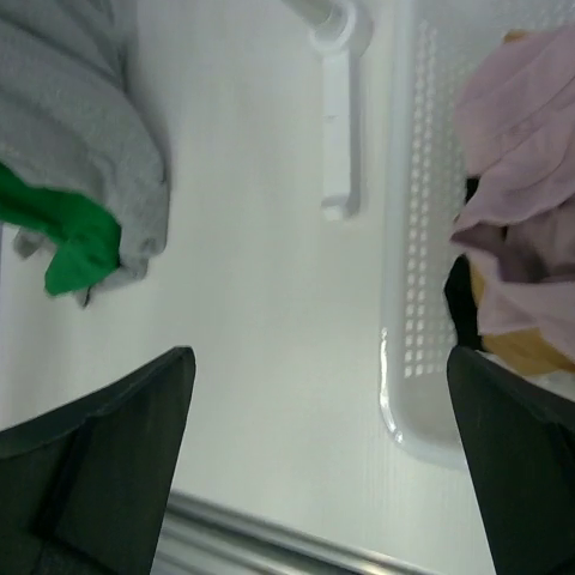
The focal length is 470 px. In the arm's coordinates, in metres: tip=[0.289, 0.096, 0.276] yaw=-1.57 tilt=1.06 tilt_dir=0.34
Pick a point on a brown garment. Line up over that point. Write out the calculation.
Brown garment: pixel (525, 350)
Where the gripper would land: (494, 342)
Gap right in the picture: about 0.029 m
Gap up in the picture: about -0.004 m
Picture right, in the arm's axes = (cos(yaw), sin(yaw)) = (cos(-1.57), sin(-1.57)) = (0.001, -1.000)
Picture up, in the arm's axes = (-sin(yaw), cos(yaw)) = (1.000, 0.001)
Move = gap right * picture right + gap up * picture up = 0.029 * (0.001, -1.000) + (-0.004) * (1.000, 0.001) = (-0.004, -0.029) m
Goal = tip + move = (0.289, 0.096) + (-0.004, -0.029) = (0.285, 0.067) m
Distance to move = sqrt((-0.004)^2 + (-0.029)^2) = 0.029 m
Lined up already (within 0.02 m)? 0.029 >= 0.02, so no
